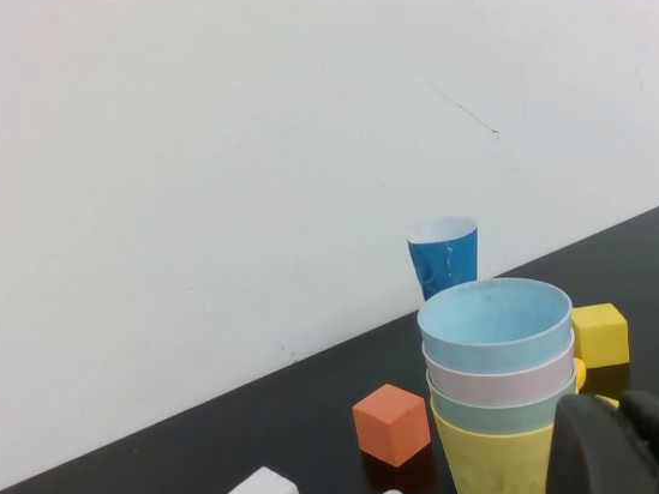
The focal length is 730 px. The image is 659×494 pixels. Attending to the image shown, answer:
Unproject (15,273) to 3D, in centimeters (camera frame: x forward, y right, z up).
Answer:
(53.6, -22.9, -2.0)

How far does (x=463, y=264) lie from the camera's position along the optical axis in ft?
1.780

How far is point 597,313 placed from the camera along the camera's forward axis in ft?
1.934

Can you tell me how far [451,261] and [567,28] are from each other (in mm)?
373

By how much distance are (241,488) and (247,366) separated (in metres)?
0.201

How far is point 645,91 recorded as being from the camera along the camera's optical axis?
862 millimetres

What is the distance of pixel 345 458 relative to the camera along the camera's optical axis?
1.705 feet

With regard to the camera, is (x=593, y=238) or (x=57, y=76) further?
(x=593, y=238)

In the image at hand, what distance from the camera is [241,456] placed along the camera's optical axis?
54.7cm

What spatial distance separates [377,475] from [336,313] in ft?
0.733

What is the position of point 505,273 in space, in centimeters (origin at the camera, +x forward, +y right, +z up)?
(80.0, 19.3, -3.0)

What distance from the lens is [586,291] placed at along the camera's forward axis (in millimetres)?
716

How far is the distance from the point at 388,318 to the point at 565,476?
62.7 centimetres

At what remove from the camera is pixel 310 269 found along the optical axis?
26.38 inches

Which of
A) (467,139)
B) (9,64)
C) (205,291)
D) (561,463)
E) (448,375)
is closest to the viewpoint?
(561,463)

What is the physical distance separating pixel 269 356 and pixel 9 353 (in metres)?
0.221

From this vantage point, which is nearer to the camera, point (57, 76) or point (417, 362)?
point (57, 76)

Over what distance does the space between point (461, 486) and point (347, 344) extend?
0.977 ft

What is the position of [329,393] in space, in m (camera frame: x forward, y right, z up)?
(0.612, 0.000, -0.124)

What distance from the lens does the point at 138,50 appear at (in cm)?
54.8

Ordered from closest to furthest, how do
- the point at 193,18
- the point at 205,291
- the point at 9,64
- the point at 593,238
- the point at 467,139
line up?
the point at 9,64 < the point at 193,18 < the point at 205,291 < the point at 467,139 < the point at 593,238

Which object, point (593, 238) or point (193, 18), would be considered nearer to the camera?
point (193, 18)

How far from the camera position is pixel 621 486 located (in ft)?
0.273
